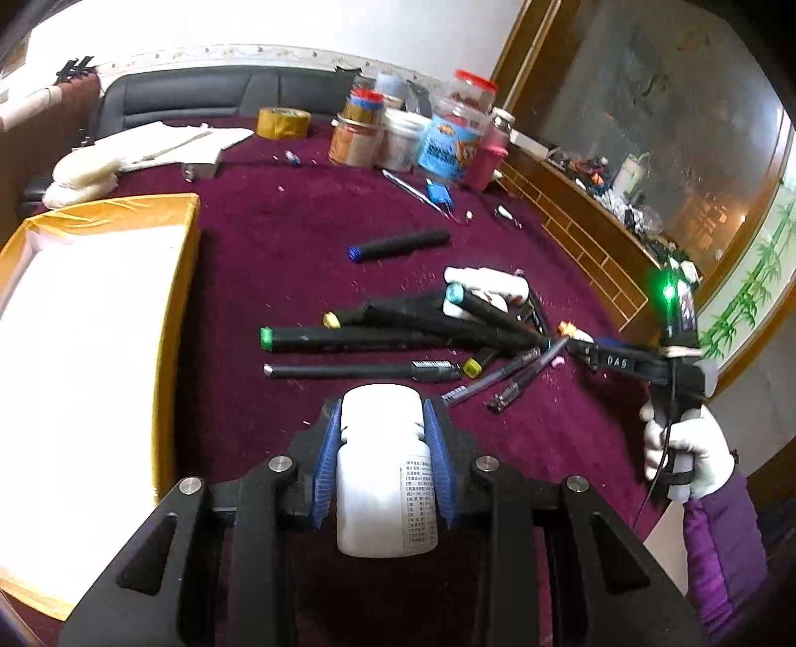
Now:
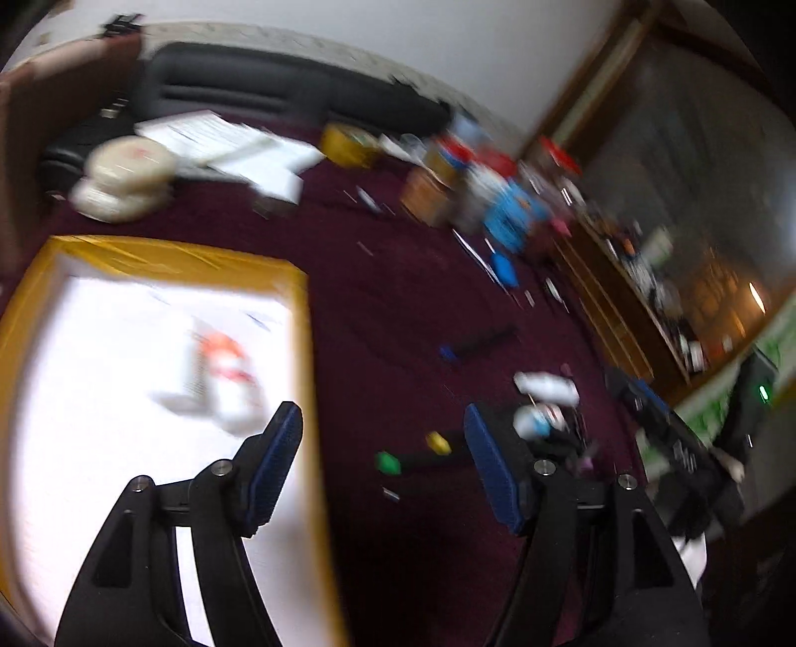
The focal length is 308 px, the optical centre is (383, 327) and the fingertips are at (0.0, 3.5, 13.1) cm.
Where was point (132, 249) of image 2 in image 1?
[77, 211]
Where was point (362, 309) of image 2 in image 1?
[266, 227]
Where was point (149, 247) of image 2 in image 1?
[88, 207]
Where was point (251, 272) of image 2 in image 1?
[160, 206]
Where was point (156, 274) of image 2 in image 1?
[94, 228]
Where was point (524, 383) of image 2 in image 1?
[451, 275]
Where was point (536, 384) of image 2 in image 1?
[467, 275]
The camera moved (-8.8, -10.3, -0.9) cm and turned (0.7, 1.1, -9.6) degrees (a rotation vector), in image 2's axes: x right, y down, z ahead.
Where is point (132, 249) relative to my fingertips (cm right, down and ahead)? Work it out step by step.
In image 1: (77, 211)
Lens distortion: too large to triangulate
Estimated depth ≈ 17.5 cm
Right of the camera ≈ -19.6 cm
Down from the camera ≈ -6.1 cm
From the fingertips = (right, down, depth) - fingertips = (-19.6, -6.1, 17.5) - (0.0, 3.5, 13.1) = (-19.6, -9.6, 4.4) cm
Is that point where the fingertips would close? no
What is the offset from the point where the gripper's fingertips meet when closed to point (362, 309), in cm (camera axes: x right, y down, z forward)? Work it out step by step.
In image 1: (266, 227)
Lens distortion: too large to triangulate
Estimated depth ≈ 30.0 cm
Right of the camera = (x - centre x) · depth / focal length = (362 - 383) · 30.0 / 308 = -2.0 cm
Down from the camera = (y - centre y) · depth / focal length = (309 - 327) · 30.0 / 308 = -1.8 cm
From the fingertips = (right, down, depth) - fingertips = (-2.0, -1.8, 30.0) - (0.0, 3.5, 13.1) = (-2.0, -5.3, 16.9) cm
Is that point where the fingertips would close? no
